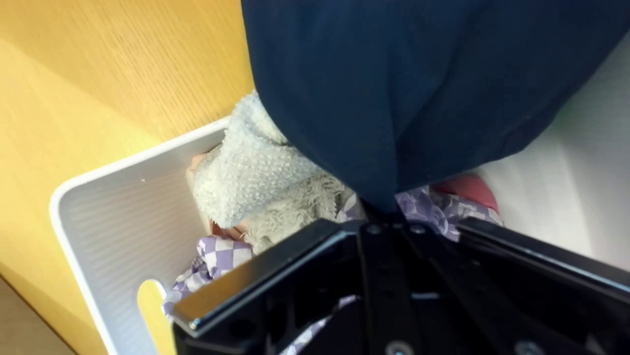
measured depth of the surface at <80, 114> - 423 mm
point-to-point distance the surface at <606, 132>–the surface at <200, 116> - 378 mm
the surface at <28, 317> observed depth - 471 mm
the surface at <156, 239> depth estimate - 320 mm
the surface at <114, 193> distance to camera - 292 mm
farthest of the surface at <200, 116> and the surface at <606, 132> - The surface at <200, 116>
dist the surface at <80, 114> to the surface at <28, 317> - 279 mm
